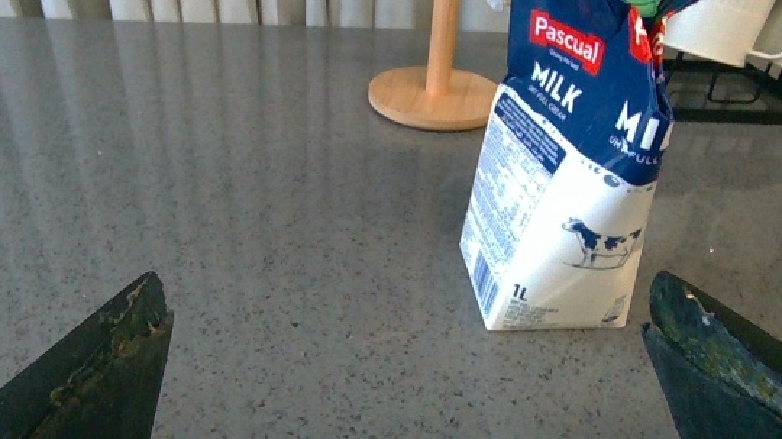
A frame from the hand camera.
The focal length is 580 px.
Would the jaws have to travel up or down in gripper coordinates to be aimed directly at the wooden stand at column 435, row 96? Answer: Move down.
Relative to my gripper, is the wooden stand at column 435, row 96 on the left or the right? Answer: It's right for the wooden stand at column 435, row 96.
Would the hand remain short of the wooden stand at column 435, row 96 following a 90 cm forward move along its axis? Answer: No.
